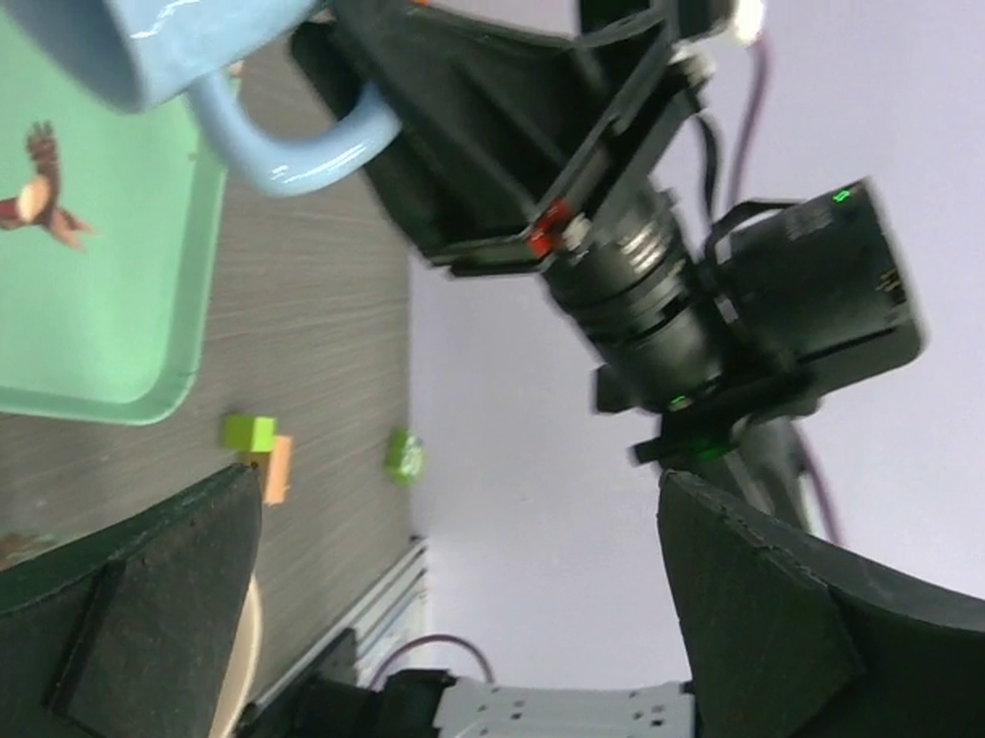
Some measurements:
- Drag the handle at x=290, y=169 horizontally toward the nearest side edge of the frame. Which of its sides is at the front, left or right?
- Left
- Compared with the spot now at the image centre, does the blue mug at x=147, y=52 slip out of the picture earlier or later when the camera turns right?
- Earlier
